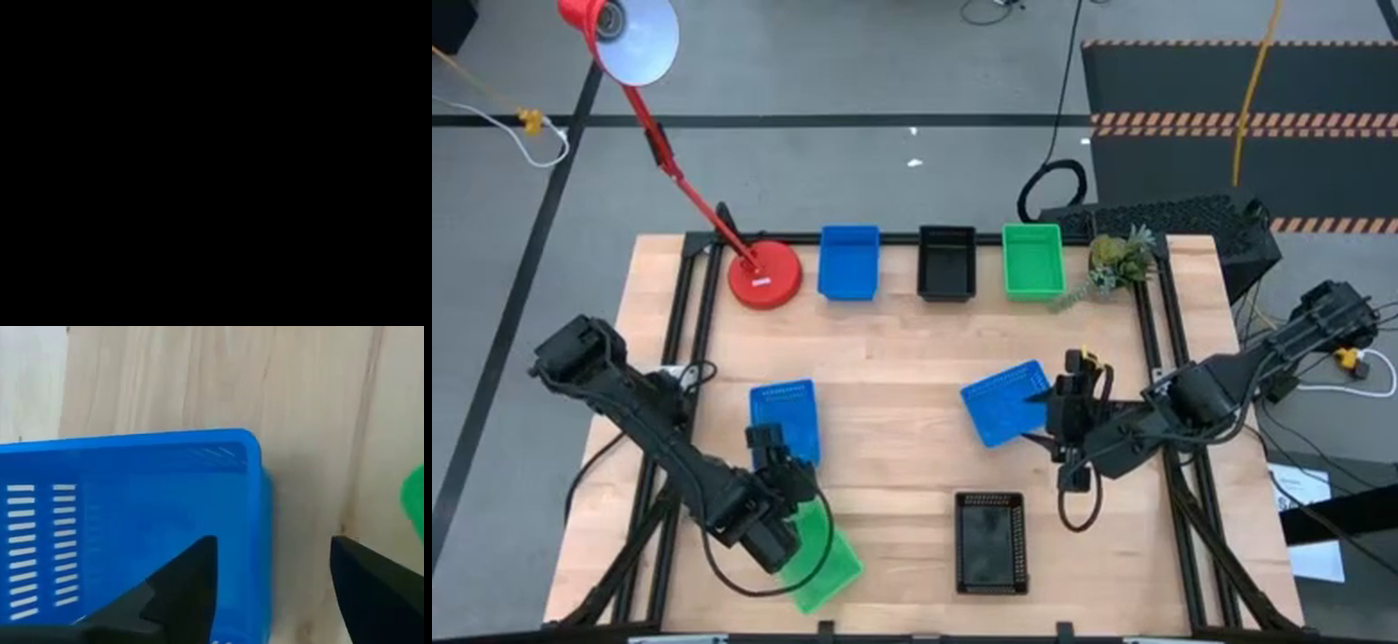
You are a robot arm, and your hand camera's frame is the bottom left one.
quick check: the blue basket at (121, 533) left or right of the tool tip Left, no doubt.
How far is the blue basket at (121, 533) from where the picture was taken (cm)? Depth: 21.4 centimetres.
